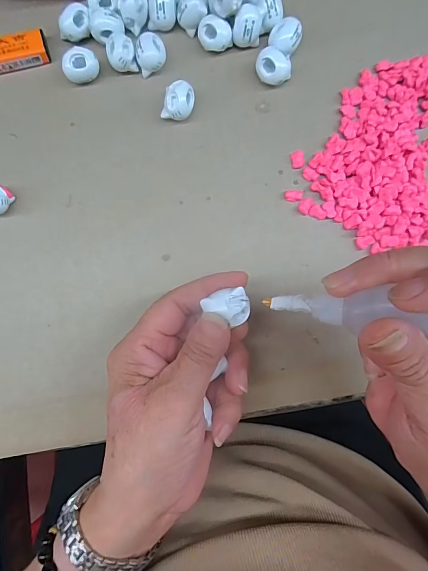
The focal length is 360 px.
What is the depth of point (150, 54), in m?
0.259
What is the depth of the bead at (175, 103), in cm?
26.2
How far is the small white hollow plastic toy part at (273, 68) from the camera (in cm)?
26.5
